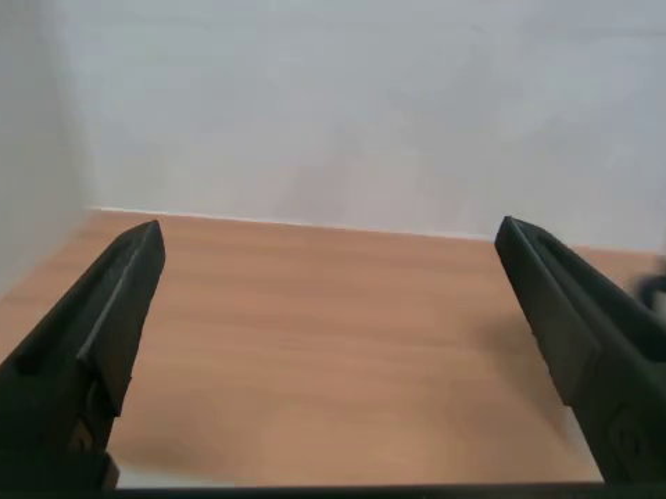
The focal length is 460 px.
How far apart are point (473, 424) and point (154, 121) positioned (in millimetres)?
751

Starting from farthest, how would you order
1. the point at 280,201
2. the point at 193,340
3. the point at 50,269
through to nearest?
1. the point at 280,201
2. the point at 50,269
3. the point at 193,340

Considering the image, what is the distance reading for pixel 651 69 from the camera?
779 mm

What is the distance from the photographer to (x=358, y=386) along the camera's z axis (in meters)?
0.575

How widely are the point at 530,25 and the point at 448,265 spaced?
411 millimetres

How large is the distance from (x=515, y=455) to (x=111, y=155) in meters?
0.866

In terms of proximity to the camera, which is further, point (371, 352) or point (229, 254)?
point (229, 254)

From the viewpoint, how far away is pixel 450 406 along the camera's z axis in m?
0.556

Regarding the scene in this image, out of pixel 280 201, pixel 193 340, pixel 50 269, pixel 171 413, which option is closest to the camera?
pixel 171 413

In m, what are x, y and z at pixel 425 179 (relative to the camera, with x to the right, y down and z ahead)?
(0.176, -0.136, 0.895)

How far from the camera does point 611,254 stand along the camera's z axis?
919 mm

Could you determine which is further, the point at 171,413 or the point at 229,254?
the point at 229,254

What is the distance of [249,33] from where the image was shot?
767mm

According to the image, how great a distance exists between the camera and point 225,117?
84.3cm

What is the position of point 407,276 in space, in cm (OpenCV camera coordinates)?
(12.6, 4.6, 79.4)

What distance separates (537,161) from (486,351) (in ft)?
1.349

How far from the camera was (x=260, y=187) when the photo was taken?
0.918 m

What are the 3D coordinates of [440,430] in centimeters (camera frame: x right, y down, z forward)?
(12.2, 20.8, 52.7)

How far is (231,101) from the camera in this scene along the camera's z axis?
0.827m

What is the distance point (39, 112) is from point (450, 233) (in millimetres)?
813

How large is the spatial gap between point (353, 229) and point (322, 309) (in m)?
0.278

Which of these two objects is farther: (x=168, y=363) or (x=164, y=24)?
(x=164, y=24)

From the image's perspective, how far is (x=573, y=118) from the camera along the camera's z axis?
32.40 inches
